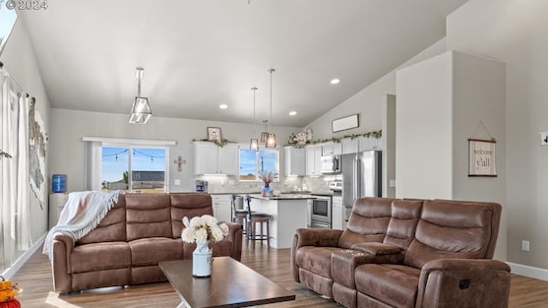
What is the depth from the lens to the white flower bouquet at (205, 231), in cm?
258.8
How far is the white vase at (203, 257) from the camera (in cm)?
256.1
